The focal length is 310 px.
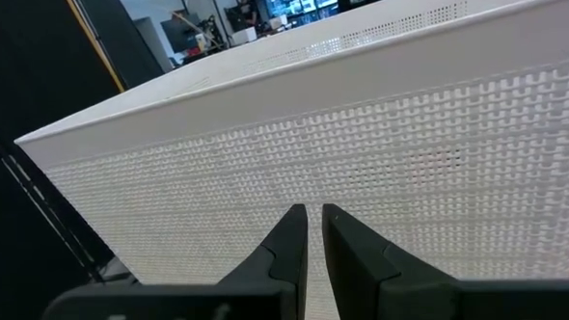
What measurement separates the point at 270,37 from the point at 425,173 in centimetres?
32.9

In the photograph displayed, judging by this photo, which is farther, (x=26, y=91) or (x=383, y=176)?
(x=26, y=91)

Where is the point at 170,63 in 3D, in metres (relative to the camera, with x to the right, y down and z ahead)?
(-1.387, -1.177, 3.760)

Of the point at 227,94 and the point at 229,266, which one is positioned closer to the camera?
the point at 227,94

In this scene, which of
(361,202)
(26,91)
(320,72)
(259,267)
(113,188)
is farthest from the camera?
(26,91)

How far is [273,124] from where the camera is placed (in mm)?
161

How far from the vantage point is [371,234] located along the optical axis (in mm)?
80

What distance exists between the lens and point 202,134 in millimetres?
178

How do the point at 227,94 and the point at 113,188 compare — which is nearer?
the point at 227,94

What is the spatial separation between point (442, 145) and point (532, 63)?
4.5cm

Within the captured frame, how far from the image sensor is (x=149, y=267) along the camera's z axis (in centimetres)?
28.4

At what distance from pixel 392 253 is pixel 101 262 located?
2.429 meters

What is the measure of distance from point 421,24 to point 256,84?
28.8 centimetres

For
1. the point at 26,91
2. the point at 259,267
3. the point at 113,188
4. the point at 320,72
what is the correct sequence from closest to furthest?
1. the point at 259,267
2. the point at 320,72
3. the point at 113,188
4. the point at 26,91

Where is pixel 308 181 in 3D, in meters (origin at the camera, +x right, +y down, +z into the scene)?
(0.013, 0.012, 0.176)

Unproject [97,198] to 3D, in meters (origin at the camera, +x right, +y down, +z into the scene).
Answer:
(-0.148, 0.030, 0.244)

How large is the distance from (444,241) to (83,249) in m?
2.355

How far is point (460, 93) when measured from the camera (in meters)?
0.129

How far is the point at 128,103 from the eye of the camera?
34.4 cm

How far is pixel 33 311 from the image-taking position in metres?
1.685

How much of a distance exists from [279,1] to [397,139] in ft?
14.868

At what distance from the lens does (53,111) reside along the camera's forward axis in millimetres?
1743

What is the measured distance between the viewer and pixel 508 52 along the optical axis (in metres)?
0.116
